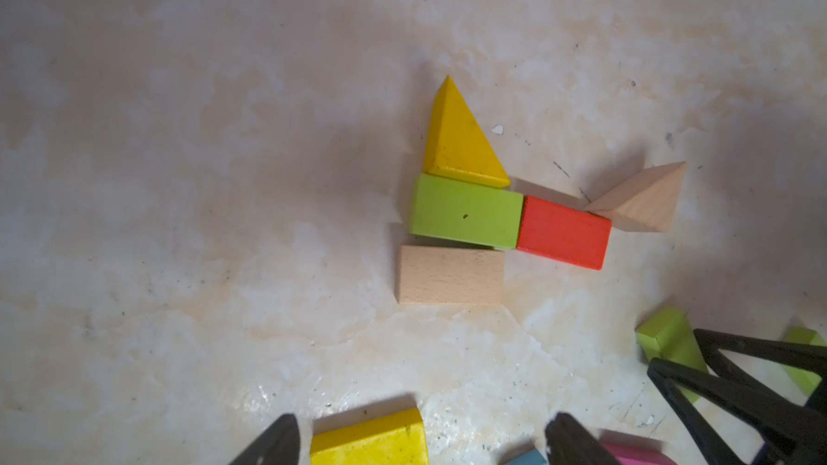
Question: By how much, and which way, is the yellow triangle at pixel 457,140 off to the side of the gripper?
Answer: right: 1.7 cm

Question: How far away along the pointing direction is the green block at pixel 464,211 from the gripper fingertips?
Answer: 9.6 cm

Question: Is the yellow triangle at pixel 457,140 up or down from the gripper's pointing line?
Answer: up

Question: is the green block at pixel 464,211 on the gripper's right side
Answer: yes

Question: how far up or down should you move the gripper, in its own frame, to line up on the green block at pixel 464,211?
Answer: up: 3.3 cm

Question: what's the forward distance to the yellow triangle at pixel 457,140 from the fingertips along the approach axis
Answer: 9.3 cm

